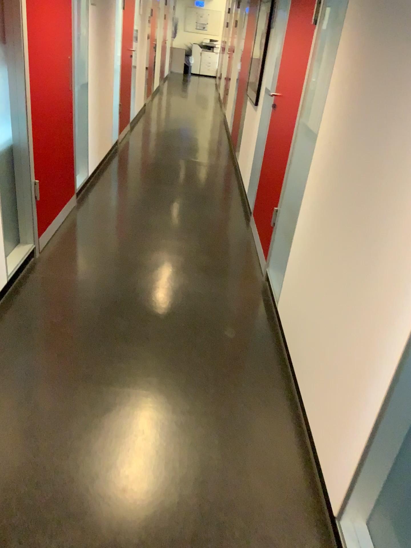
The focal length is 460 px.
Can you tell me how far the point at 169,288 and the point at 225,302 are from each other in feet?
1.16

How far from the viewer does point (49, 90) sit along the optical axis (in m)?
2.82

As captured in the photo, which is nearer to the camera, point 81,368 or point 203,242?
point 81,368

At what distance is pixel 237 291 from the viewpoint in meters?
2.87

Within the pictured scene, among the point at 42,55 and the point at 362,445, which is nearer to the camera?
the point at 362,445

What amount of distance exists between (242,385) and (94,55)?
3.37 m

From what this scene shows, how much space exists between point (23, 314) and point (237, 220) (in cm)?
212

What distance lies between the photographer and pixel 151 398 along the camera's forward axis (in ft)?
6.46

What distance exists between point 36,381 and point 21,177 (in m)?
1.31

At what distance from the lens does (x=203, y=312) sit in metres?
2.62

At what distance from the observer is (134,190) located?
4.35m

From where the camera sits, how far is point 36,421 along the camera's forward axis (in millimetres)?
1774

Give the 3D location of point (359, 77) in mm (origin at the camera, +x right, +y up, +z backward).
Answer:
(560, 691, -1647)

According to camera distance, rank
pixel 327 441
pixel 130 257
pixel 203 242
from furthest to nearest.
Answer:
pixel 203 242 → pixel 130 257 → pixel 327 441

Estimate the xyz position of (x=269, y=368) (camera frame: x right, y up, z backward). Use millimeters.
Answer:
(319, -491, -2234)

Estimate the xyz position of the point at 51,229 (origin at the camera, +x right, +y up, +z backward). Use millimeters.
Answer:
(-1088, 276, -3229)

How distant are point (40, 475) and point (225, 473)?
25.5 inches

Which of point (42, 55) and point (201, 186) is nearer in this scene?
point (42, 55)

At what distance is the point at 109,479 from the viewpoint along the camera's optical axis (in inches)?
62.4

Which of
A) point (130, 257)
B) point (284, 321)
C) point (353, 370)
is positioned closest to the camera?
point (353, 370)

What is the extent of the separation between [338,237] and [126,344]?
117 centimetres

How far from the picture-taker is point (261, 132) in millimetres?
4059

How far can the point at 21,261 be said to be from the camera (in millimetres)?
2809
